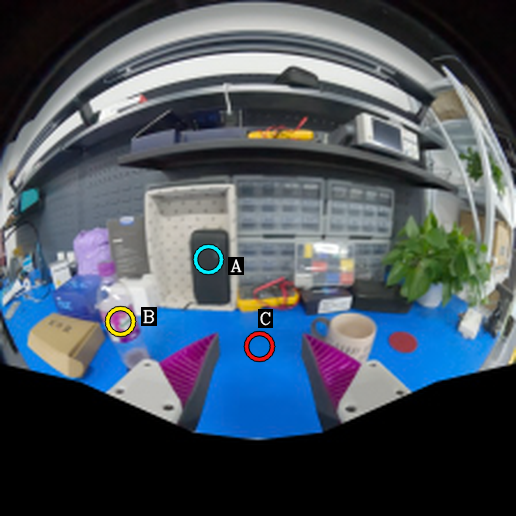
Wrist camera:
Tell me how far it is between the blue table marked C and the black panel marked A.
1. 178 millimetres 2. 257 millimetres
2. 257 millimetres
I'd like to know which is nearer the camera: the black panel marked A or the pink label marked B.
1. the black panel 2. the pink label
2. the pink label
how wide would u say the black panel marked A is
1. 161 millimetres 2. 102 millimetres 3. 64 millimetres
2. 102 millimetres
